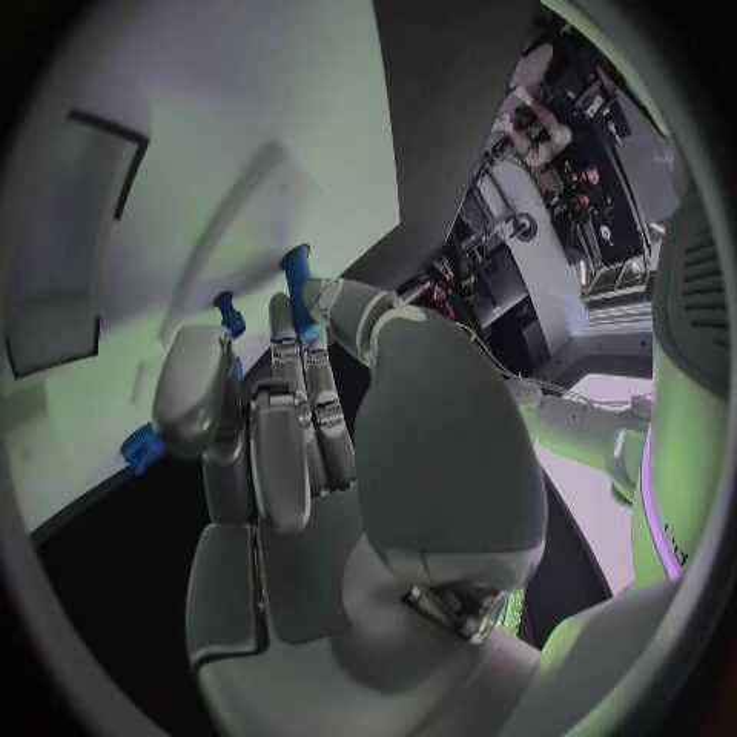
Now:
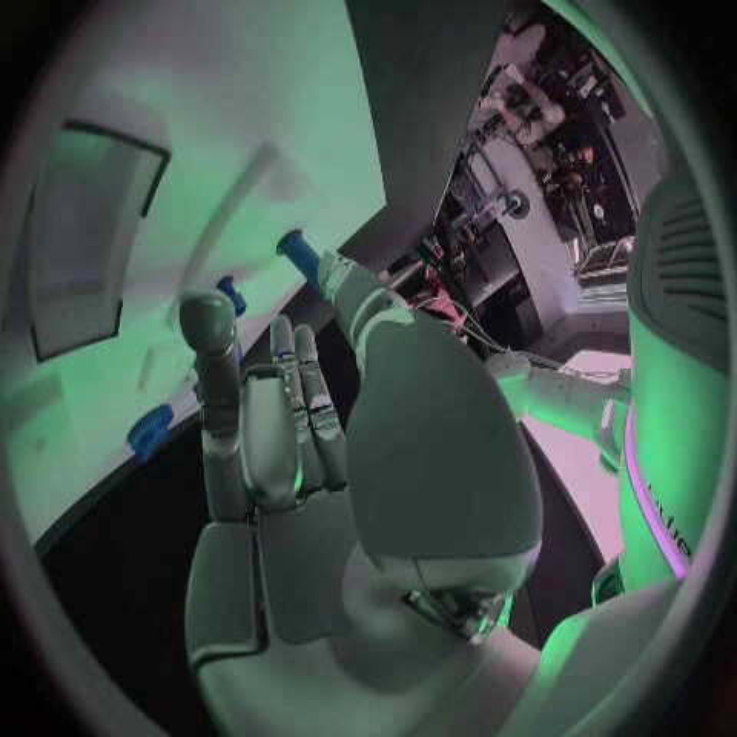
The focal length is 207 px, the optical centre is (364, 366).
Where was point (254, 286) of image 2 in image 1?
[254, 304]
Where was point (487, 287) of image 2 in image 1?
[495, 310]
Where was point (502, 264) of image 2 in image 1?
[510, 287]
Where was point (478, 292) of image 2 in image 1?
[486, 315]
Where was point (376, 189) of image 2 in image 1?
[391, 204]
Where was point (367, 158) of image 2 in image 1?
[383, 170]
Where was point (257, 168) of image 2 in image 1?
[260, 169]
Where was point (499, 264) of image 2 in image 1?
[507, 287]
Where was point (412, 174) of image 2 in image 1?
[427, 191]
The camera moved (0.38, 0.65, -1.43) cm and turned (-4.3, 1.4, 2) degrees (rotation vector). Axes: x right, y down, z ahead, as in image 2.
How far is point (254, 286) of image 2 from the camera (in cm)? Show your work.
Match in image 1: (254, 304)
Lens distortion: too large to triangulate
Depth by eye ≈ 15.1 cm
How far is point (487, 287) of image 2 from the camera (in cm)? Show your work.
Match in image 1: (495, 310)
Lens distortion: too large to triangulate
Depth by eye ≈ 121.2 cm
